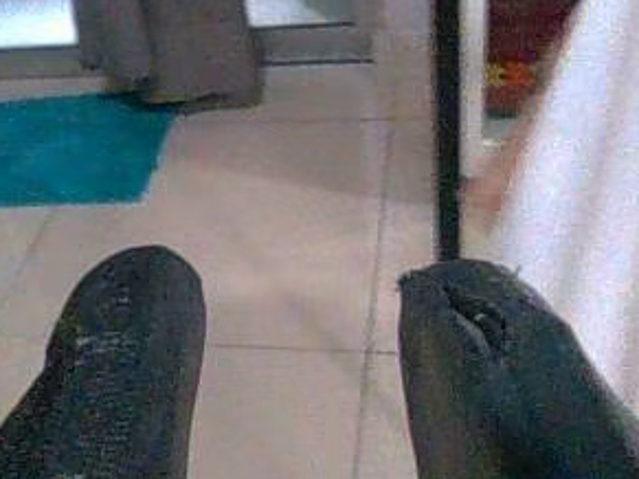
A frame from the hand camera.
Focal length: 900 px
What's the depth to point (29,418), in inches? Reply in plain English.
The camera sees point (29,418) at a depth of 2.6in.
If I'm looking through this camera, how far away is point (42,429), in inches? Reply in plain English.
Point (42,429) is at a depth of 2.5in.
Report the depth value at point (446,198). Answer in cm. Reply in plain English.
Point (446,198) has a depth from the camera of 79.0cm.
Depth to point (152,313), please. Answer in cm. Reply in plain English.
Along the camera's viewing axis, point (152,313) is 8.0cm out.
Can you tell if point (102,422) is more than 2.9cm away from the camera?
yes
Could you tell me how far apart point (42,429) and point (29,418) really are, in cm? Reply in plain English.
In the real scene, point (42,429) and point (29,418) are separated by 0.3cm, point to point.
